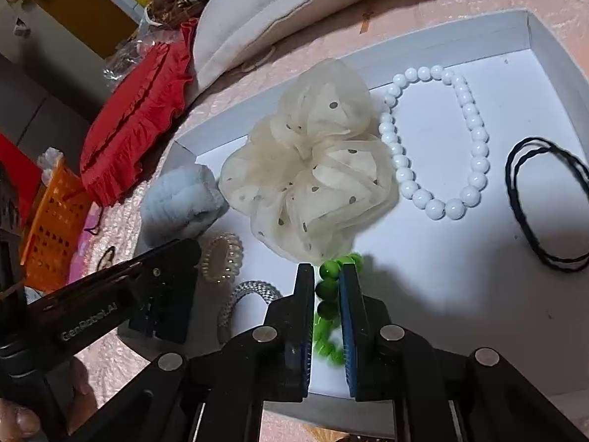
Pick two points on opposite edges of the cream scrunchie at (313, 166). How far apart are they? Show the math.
Physical size ≈ 10.2 cm
Edges: (253, 234), (377, 108)
Size in the image = sqrt((377 - 253)^2 + (234 - 108)^2) = 177 px
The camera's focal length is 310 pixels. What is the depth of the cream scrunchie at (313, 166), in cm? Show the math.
Distance = focal length * physical size / size in the image = 310 * 10.2 / 177 = 17.9 cm
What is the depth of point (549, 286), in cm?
10.1
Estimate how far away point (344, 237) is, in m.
0.158
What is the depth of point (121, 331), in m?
0.203
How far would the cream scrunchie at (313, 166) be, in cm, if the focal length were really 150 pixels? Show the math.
Distance = focal length * physical size / size in the image = 150 * 10.2 / 177 = 8.6 cm
